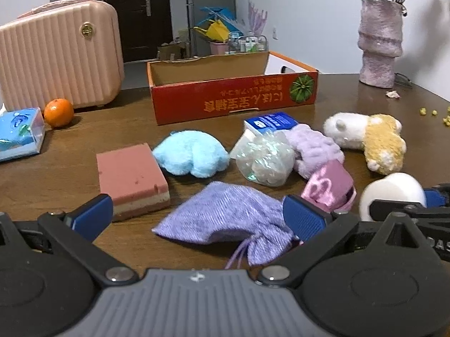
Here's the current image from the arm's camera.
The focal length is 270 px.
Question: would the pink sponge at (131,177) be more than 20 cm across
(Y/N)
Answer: N

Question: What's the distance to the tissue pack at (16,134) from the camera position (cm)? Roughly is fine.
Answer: 37

